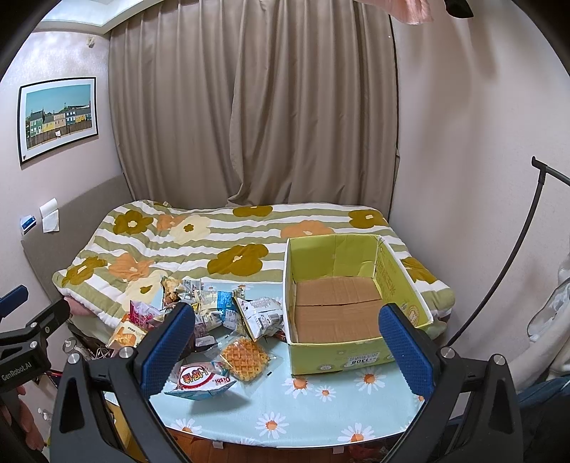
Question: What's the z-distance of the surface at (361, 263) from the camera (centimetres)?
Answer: 52.0 cm

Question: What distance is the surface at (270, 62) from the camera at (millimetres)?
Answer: 994 mm

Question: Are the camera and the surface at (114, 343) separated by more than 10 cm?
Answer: yep

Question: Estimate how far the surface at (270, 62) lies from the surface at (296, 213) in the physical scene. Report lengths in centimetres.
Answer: 97.1 cm

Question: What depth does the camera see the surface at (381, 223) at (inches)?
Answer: 43.9 in

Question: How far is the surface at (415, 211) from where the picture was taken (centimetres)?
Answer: 106.6 cm

